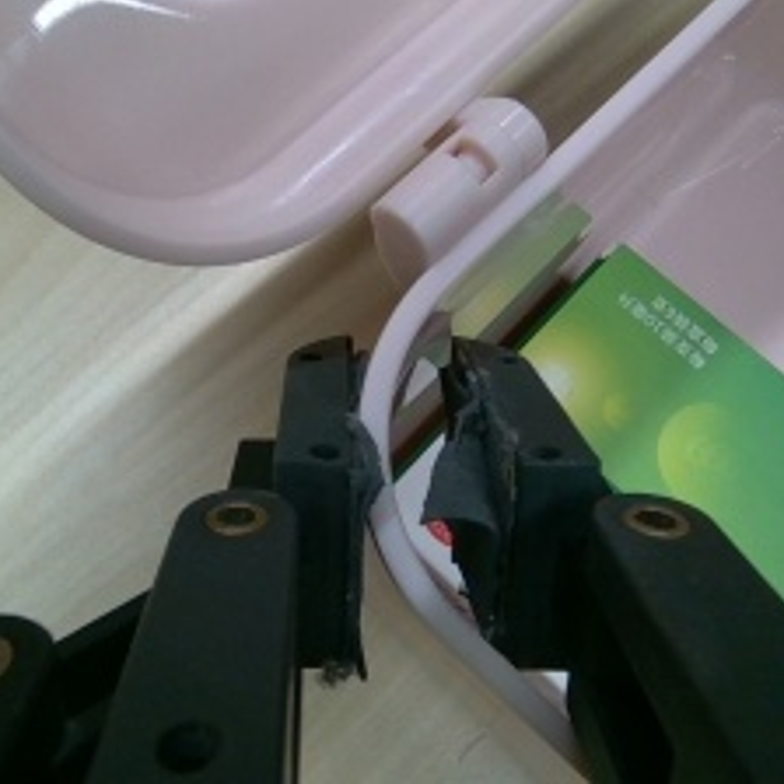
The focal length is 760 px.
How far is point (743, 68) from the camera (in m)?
0.241
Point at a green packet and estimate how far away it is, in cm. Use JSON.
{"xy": [782, 470], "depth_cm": 16.6}
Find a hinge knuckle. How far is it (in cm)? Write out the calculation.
Location: (453, 166)
Edge pixels: (424, 159), (480, 216)
Apparent span = √((480 − 424)² + (216 − 159)²) = 80 px
Actual span ≈ 1.2 cm
Depth = focal length × actual span ÷ apparent span = 760 × 1.2 ÷ 80 = 11.4 cm
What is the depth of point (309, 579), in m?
0.080
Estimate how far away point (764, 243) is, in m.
0.223
